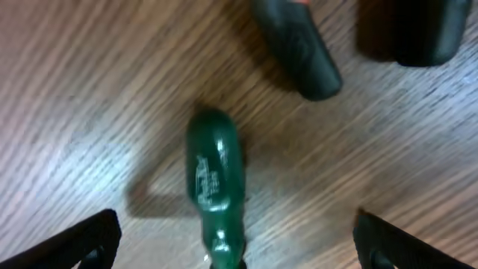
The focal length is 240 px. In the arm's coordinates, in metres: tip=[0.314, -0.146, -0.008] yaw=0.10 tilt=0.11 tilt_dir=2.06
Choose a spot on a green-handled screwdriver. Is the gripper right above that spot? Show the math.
Green-handled screwdriver: at (215, 175)
Spot straight below the gripper: (236, 222)
Offset right in the picture ≈ -0.006 m
Offset up in the picture ≈ 0.028 m
Picture right, in the arm's axes = (cos(yaw), sin(yaw)) = (cos(0.10), sin(0.10)) = (0.995, 0.100)
Picture up, in the arm's axes = (-sin(yaw), cos(yaw)) = (-0.100, 0.995)
Move = offset right × picture right + offset up × picture up = -0.006 × (0.995, 0.100) + 0.028 × (-0.100, 0.995) = (-0.009, 0.027) m
Target = tip + move = (0.314, -0.146) + (-0.009, 0.027) = (0.305, -0.119) m
Distance to move = √((-0.009)² + 0.027²) = 0.028 m
Lined up (within 0.02 m)? 0.028 ≥ 0.02, so no
